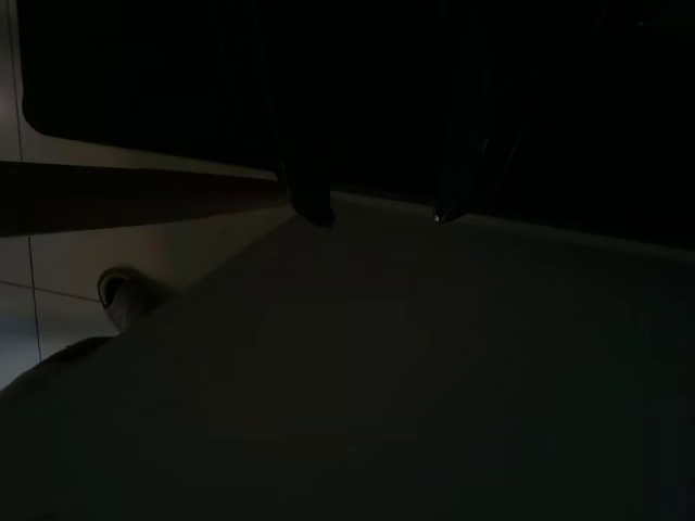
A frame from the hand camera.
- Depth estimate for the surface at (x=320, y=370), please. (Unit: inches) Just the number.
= 8.2
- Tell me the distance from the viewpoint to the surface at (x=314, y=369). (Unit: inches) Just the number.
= 8.2
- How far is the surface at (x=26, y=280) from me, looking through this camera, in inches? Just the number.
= 32.0
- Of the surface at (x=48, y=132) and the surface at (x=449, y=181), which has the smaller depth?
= surface at (x=449, y=181)
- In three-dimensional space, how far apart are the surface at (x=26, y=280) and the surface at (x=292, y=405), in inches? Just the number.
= 34.0
